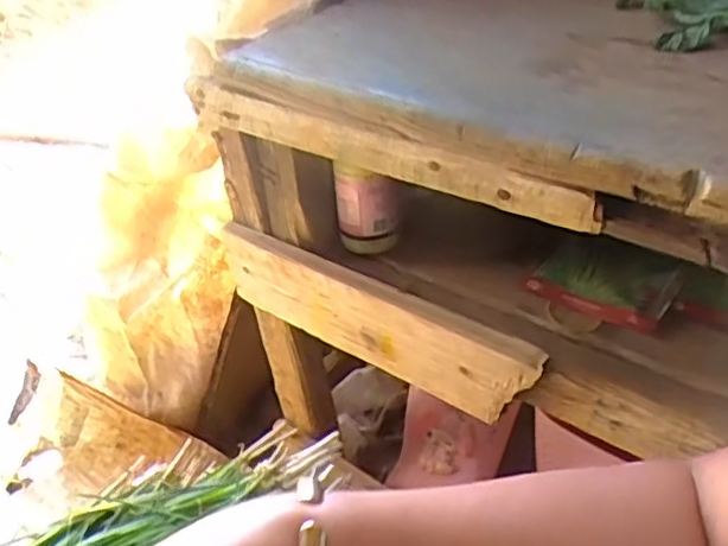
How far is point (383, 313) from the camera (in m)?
0.64
